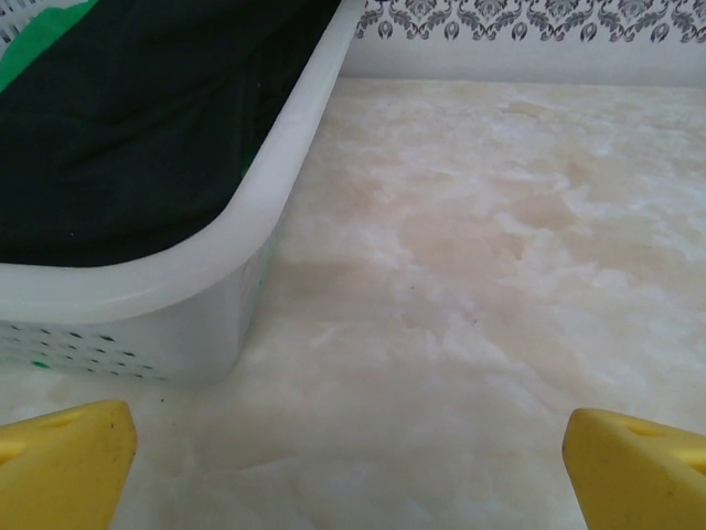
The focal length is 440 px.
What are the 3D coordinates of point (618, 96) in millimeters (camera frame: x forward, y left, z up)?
(379, -241, 152)

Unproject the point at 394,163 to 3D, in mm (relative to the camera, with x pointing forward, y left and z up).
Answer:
(310, -35, 75)

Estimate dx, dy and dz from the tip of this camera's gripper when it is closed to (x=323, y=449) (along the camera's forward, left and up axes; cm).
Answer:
(7.4, 0.9, -3.6)

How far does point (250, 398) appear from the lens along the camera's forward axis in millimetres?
184

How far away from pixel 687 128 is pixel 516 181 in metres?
0.168

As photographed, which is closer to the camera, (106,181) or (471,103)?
(106,181)

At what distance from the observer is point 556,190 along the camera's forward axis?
284 millimetres

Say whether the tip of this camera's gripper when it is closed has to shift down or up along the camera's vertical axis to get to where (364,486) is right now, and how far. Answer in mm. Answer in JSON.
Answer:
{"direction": "down", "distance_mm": 45}

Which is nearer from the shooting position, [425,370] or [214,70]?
[214,70]

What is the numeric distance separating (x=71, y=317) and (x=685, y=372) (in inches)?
9.06

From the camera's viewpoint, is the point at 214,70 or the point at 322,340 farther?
the point at 322,340

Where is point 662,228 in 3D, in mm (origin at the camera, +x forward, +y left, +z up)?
(255, -188, 24)

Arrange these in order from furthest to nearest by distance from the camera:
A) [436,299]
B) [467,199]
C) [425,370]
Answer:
1. [467,199]
2. [436,299]
3. [425,370]

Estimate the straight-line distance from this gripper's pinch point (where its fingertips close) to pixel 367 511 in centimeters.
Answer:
7.8

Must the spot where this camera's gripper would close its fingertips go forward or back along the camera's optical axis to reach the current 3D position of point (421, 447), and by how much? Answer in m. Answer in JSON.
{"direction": "forward", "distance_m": 0.073}

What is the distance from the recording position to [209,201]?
150 mm

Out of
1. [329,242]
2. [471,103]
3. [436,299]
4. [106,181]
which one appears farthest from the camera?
[471,103]

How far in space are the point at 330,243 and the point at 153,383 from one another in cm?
11.8

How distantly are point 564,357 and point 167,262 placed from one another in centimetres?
17.6

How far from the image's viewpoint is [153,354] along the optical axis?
0.142 metres

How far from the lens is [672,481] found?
0.065 m

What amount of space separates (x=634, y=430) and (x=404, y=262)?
0.542ft

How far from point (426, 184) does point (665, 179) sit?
163mm

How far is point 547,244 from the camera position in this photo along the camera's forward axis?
247mm

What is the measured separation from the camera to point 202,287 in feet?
0.298

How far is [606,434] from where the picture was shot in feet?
0.262

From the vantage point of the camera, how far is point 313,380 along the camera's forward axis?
7.45 inches
